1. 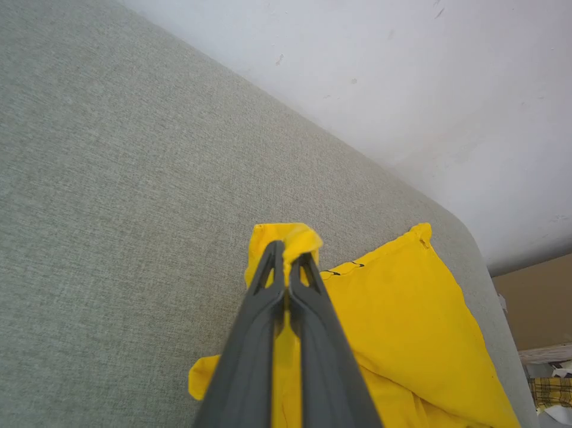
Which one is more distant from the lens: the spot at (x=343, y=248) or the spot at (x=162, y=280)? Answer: The spot at (x=343, y=248).
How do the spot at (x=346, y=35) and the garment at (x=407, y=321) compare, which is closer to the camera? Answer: The garment at (x=407, y=321).
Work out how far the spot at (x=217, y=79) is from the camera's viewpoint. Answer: 0.35 meters.
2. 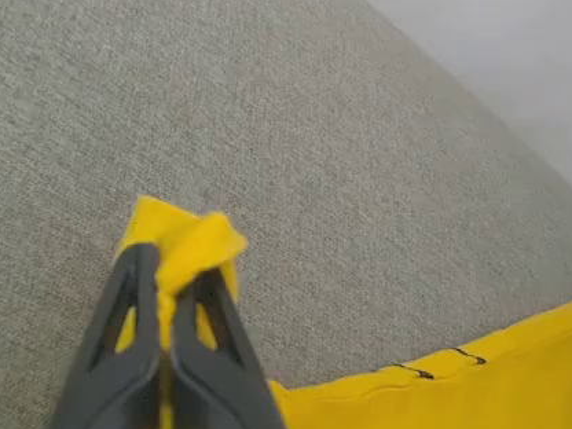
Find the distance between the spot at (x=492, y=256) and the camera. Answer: 0.36 meters.
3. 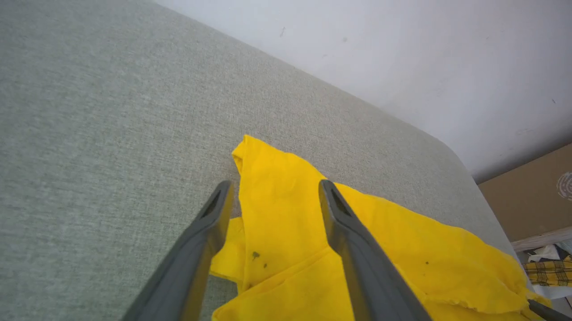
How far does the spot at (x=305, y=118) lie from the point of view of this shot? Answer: 0.27 meters.
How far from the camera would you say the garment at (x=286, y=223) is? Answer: 0.15 meters.
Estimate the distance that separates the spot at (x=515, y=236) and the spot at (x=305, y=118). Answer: 0.99 meters.
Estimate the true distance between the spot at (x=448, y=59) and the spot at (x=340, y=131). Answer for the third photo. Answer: 0.43 meters.
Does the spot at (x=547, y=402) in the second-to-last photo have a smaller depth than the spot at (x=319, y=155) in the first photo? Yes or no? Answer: Yes.
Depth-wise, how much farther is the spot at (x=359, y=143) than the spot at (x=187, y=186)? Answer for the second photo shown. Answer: 0.09 meters.
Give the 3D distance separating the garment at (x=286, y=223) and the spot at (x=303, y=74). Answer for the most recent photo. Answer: 0.28 meters.
